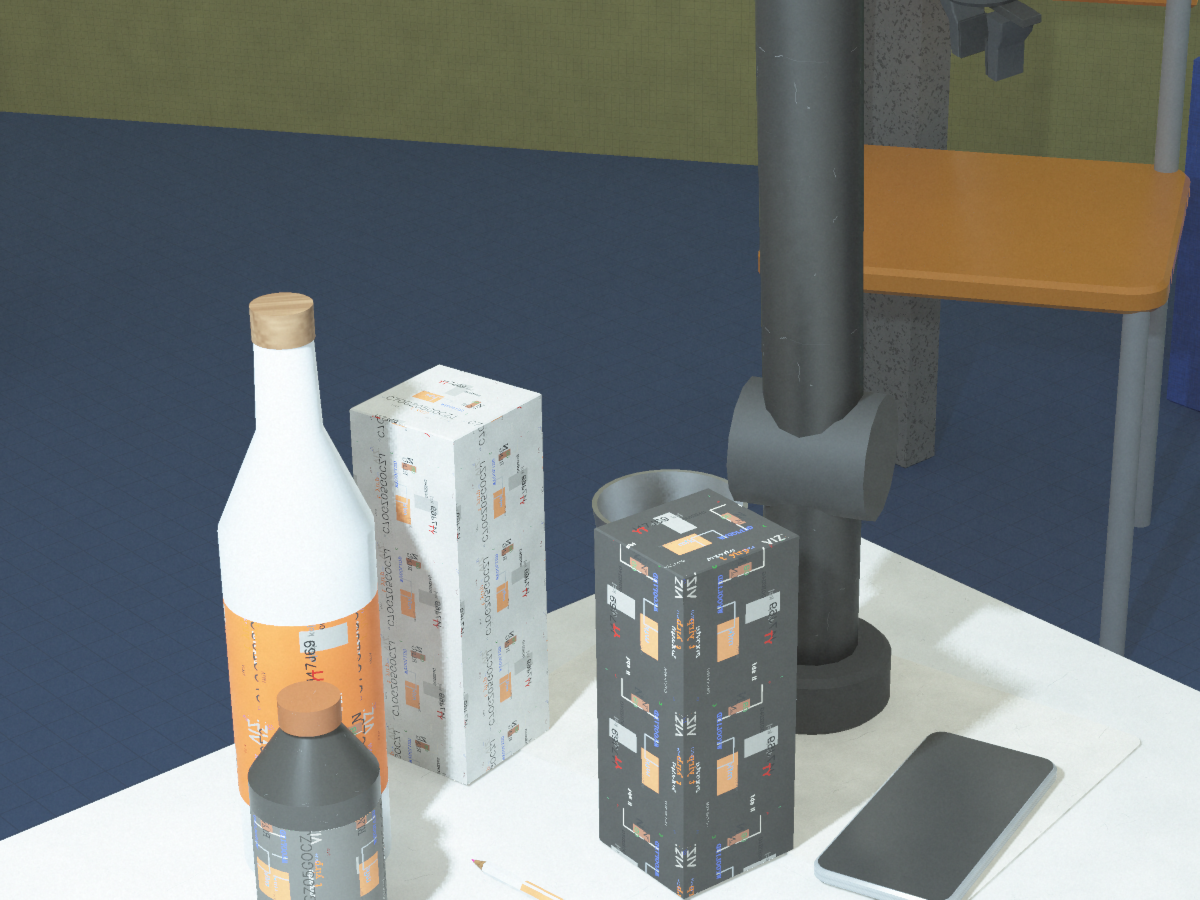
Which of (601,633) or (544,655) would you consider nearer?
(601,633)

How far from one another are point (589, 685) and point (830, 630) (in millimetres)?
150

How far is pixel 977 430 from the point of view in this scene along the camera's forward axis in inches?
141.94

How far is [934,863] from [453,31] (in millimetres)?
3463

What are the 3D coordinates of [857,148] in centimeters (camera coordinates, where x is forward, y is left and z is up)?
(135.7, -12.9, 15.2)

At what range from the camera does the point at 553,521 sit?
337.3 centimetres

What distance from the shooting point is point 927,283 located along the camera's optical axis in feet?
9.390

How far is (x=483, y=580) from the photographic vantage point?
1.408 metres

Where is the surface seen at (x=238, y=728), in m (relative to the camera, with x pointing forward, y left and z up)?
(1.342, 0.180, -0.138)

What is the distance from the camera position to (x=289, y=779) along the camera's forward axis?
1257mm

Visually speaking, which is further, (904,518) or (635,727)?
(904,518)

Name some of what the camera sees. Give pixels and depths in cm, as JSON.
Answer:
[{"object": "bottle", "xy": [316, 804], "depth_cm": 125.4}]

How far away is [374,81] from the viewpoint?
474.0 cm

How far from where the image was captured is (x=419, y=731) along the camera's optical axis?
4.758ft

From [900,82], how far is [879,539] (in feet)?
1.837

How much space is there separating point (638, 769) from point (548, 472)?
7.109ft

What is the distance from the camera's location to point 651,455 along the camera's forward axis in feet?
11.639

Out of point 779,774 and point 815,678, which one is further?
point 815,678
